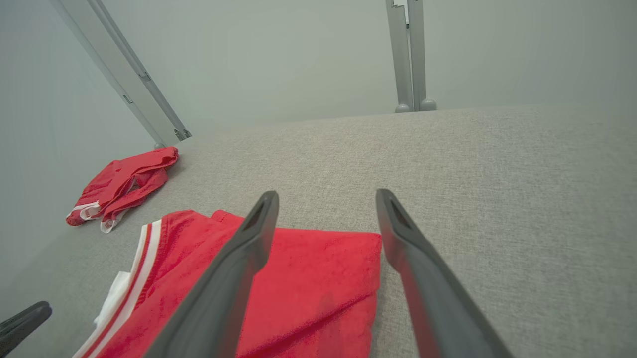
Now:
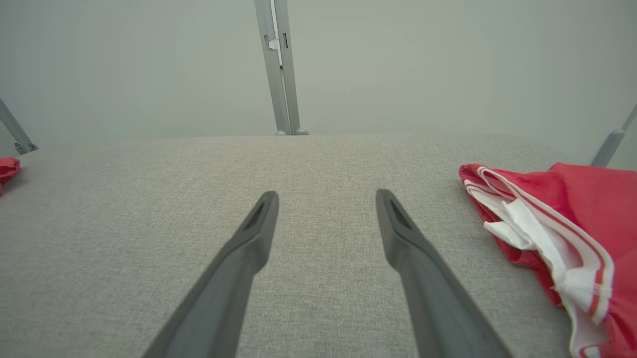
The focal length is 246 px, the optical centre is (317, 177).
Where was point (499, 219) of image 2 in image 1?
out of view
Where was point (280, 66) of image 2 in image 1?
[407, 25]
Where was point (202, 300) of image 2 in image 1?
on the gripper
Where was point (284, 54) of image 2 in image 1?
[412, 10]
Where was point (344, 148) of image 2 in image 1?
[526, 127]
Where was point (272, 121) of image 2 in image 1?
[394, 92]
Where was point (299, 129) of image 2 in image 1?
[425, 100]
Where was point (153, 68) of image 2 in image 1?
[273, 50]
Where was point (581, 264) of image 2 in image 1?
out of view
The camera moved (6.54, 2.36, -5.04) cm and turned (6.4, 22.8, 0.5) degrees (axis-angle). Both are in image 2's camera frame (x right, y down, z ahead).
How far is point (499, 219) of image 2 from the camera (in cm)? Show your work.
In image 1: out of view, so can't triangulate
Estimated depth: about 21.7 cm
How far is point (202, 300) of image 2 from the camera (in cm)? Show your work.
In image 1: it moves with the camera, so can't triangulate
Estimated depth: about 6.0 cm
